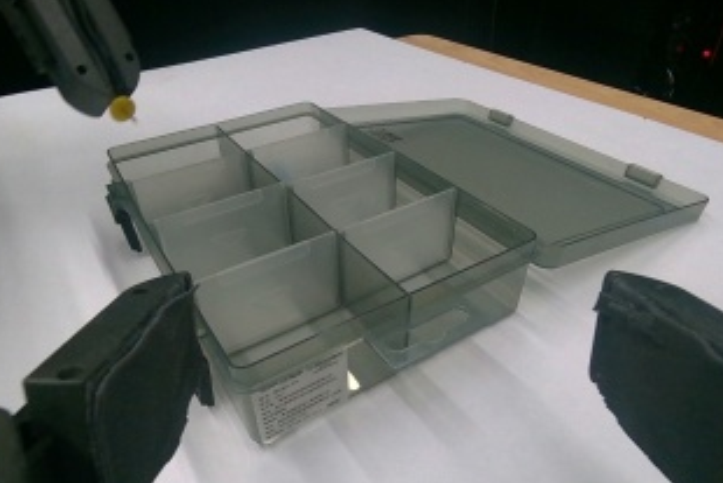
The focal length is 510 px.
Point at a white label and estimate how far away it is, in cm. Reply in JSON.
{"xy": [311, 390], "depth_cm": 17.2}
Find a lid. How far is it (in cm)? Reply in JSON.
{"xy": [591, 201], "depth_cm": 29.2}
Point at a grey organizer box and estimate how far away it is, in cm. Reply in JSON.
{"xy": [388, 248], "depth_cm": 22.8}
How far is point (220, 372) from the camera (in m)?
0.162
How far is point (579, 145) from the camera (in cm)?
34.3
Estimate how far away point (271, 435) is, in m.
0.174
